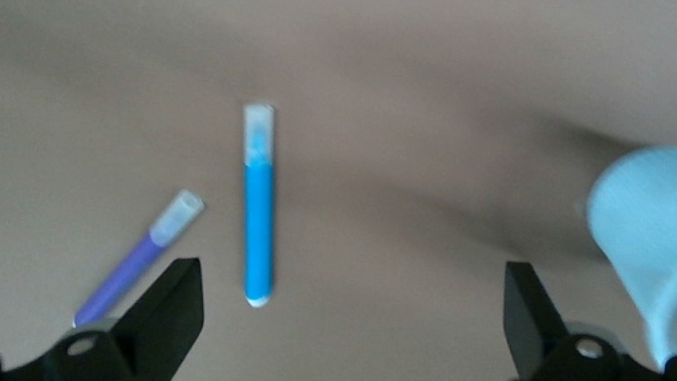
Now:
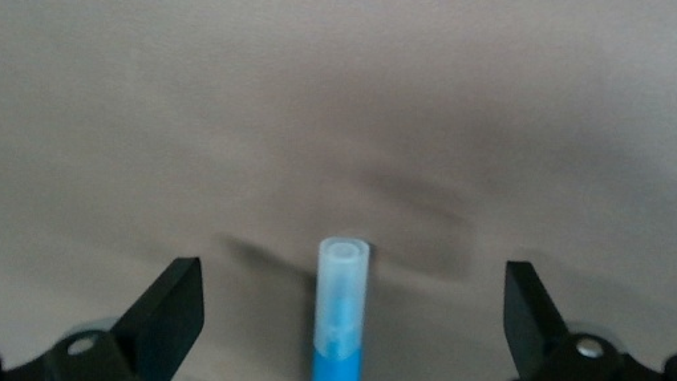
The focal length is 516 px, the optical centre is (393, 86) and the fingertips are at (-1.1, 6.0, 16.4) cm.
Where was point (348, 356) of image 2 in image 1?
[263, 166]
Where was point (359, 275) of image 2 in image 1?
[268, 124]
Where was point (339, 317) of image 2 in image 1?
[256, 145]
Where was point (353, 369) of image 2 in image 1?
[267, 174]
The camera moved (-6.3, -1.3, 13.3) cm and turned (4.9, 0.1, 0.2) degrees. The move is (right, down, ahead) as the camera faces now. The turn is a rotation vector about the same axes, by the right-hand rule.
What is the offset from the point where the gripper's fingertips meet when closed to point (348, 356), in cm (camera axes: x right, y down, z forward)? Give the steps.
Same point in image 1: (263, 166)
Lens distortion: small
Corrected for the turn = (263, 166) rotated by (-4.9, -0.1, -0.2) degrees = (260, 212)
Disparity in y = 212 - 356 = -144 px
Pixels from centre = 212 - 86 = 126 px
Depth = (focal length * move down - pixels from centre * move ahead) / disparity = (516 * (-1.3) - 126 * 13.3) / (-144) = (-670.8 - 1675.8) / (-144) = -2346.6 / (-144) = 16.3 cm
Right of the camera = (x - centre x) * depth / focal length = (348 - 393) * 16.3 / 516 = -1.4 cm
Down from the camera = (y - centre y) * depth / focal length = (356 - 86) * 16.3 / 516 = 8.5 cm
From the fingertips = (right, down, depth) - fingertips = (-1.4, 8.5, 16.3) - (-1.1, 6.0, 16.4) = (-0.3, 2.5, -0.1) cm
If I closed now, would that point be between the fingertips? no
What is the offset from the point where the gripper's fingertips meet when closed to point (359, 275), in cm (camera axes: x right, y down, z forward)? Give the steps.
Same point in image 1: (268, 124)
Lens distortion: small
Corrected for the turn = (268, 124) rotated by (-4.9, -0.1, -0.2) degrees = (266, 169)
Disparity in y = 169 - 275 = -106 px
Pixels from centre = 169 - 86 = 83 px
Depth = (focal length * move down - pixels from centre * move ahead) / disparity = (516 * (-1.3) - 83 * 13.3) / (-106) = (-670.8 - 1103.9) / (-106) = -1774.7 / (-106) = 16.7 cm
Right of the camera = (x - centre x) * depth / focal length = (359 - 393) * 16.7 / 516 = -1.1 cm
Down from the camera = (y - centre y) * depth / focal length = (275 - 86) * 16.7 / 516 = 6.1 cm
From the fingertips = (right, down, depth) - fingertips = (-1.1, 6.1, 16.7) - (-1.1, 6.0, 16.4) = (0.0, 0.1, 0.3) cm
If I closed now, would that point be between the fingertips? yes
